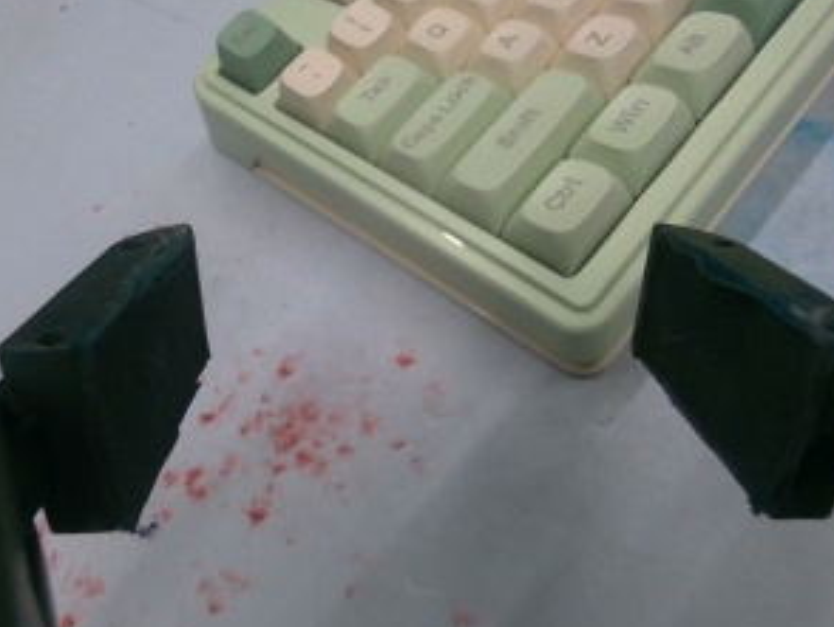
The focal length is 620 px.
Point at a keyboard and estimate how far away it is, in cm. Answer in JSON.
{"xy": [503, 112], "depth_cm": 14.5}
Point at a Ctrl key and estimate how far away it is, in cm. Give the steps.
Location: (574, 208)
Edges: (532, 258), (605, 170)
Apparent span = √((605 - 532)² + (258 - 170)²) = 114 px
True span ≈ 2.3 cm
Distance from the camera = focal length × true span / apparent span = 620 × 2.3 / 114 = 12.5 cm
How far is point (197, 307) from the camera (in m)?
0.10
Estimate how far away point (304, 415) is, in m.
0.15
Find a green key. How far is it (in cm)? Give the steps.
Location: (256, 49)
Edges: (228, 76), (274, 26)
Apparent span = √((274 - 228)² + (76 - 26)²) = 68 px
True span ≈ 1.9 cm
Distance from the camera = focal length × true span / apparent span = 620 × 1.9 / 68 = 17.3 cm
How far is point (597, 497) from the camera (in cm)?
12.4
